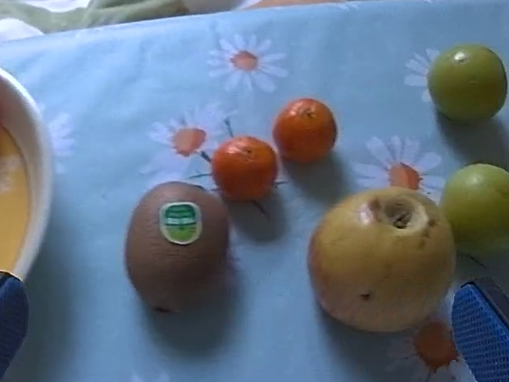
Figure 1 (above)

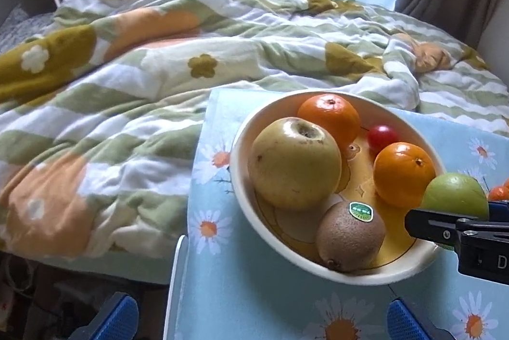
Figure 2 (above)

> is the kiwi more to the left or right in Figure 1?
left
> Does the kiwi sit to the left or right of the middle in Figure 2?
right
